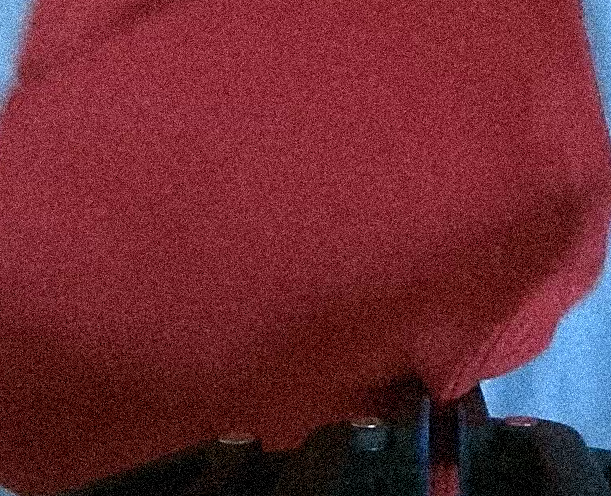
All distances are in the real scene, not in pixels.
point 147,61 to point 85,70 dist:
5.5cm
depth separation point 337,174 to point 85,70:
10.5cm
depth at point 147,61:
31.7cm
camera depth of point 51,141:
33.0cm
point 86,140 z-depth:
31.5cm
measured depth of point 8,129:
35.9cm
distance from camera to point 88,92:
33.1cm
